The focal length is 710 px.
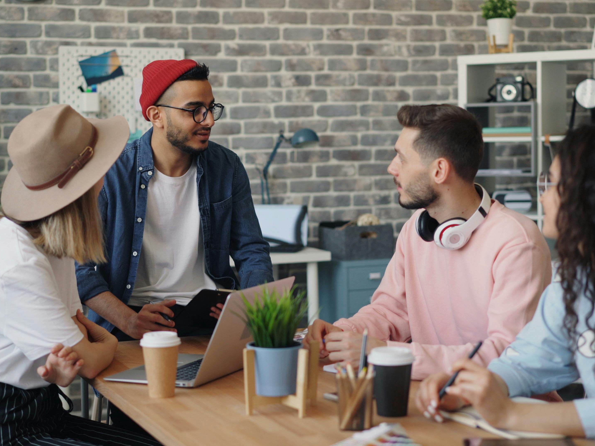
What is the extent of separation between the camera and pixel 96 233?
165 centimetres

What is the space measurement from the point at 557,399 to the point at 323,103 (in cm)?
306

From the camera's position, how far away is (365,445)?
107 cm

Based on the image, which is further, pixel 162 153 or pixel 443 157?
pixel 162 153

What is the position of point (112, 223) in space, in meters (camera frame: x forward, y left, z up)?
(2.21, 0.58, 0.00)

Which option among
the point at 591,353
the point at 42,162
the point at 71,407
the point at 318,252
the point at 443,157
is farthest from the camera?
the point at 318,252

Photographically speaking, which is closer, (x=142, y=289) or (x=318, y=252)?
(x=142, y=289)

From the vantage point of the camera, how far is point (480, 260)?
1.73 m

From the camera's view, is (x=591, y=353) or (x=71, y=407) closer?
(x=591, y=353)

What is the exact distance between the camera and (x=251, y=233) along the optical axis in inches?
95.3

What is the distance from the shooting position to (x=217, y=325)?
4.57 feet

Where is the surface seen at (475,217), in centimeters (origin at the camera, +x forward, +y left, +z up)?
(175, -44, 1)

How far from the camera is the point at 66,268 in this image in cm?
169

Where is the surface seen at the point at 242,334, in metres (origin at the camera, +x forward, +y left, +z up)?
(1.54, 0.12, -0.24)

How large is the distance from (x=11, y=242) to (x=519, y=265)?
3.68 ft

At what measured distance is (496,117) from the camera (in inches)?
186

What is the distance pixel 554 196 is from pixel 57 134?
3.40 feet

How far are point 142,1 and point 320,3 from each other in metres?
1.06

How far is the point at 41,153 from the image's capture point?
60.8 inches

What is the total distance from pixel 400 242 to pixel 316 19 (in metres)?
2.70

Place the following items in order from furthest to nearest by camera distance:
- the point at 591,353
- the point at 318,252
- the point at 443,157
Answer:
the point at 318,252 → the point at 443,157 → the point at 591,353

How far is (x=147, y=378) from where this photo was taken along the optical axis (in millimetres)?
1459

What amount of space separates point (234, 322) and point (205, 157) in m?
1.03
